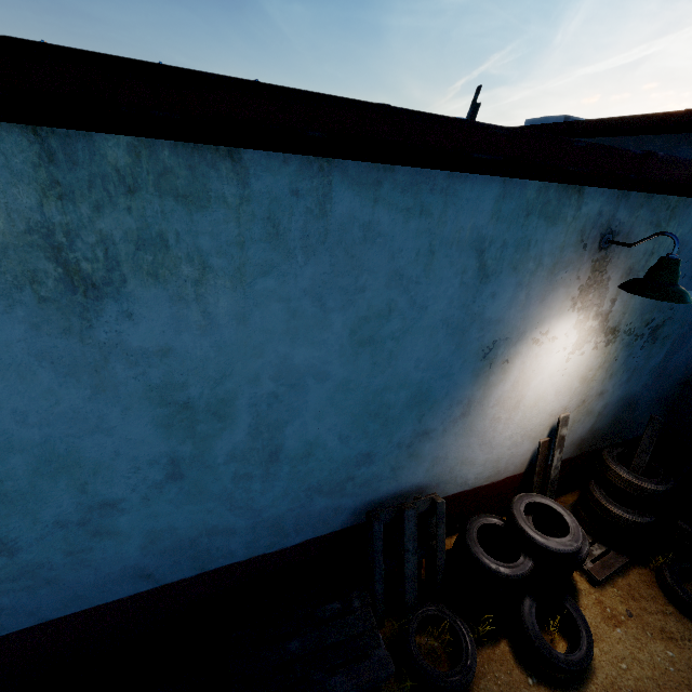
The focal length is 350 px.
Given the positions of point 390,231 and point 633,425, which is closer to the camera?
point 390,231

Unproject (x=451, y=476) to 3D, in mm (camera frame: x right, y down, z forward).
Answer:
(1126, 1392, 3695)

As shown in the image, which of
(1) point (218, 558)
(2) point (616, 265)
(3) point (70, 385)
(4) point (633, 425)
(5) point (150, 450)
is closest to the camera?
(3) point (70, 385)

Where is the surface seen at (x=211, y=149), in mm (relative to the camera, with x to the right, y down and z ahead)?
(-637, -929, 1638)

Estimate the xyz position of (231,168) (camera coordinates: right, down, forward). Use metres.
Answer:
(-0.56, -0.88, 1.70)

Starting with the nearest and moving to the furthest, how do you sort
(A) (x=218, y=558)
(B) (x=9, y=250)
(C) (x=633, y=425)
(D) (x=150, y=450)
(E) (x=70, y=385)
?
(B) (x=9, y=250) < (E) (x=70, y=385) < (D) (x=150, y=450) < (A) (x=218, y=558) < (C) (x=633, y=425)

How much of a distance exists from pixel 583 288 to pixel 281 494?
3.20 m

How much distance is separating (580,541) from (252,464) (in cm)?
322

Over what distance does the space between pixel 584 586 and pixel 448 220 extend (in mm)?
4391

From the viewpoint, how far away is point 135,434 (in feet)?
7.00

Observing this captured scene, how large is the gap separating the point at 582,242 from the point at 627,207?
49 cm

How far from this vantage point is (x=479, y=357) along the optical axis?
3012 millimetres

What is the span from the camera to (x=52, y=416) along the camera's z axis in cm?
191

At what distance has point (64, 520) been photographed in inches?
87.2

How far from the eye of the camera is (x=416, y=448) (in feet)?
10.7

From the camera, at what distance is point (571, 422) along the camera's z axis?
416 centimetres

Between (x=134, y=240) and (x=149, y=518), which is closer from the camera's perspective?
(x=134, y=240)

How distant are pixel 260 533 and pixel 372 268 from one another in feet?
7.90

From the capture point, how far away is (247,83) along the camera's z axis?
151 cm

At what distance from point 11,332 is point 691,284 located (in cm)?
583

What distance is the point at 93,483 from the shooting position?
85.7 inches

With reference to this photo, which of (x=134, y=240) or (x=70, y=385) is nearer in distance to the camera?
(x=134, y=240)

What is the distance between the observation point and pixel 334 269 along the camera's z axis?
214 cm
